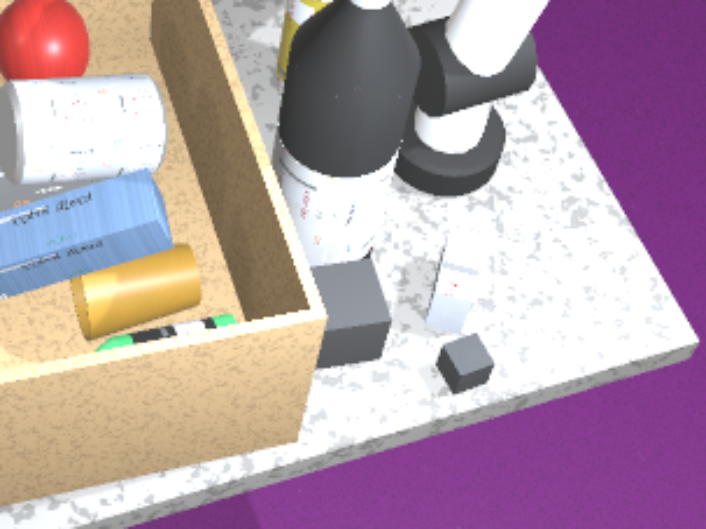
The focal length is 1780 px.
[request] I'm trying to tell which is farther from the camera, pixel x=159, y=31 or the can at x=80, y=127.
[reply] Pixel x=159, y=31.
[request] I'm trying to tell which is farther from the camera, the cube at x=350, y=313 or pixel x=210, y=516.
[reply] Pixel x=210, y=516.
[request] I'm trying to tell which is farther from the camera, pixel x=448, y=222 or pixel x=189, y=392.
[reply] Pixel x=448, y=222.
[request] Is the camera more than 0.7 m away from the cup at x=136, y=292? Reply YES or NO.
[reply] YES.
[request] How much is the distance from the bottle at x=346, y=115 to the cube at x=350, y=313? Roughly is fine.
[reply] 0.2 m.
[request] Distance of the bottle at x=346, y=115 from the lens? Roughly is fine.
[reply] 1.2 m.
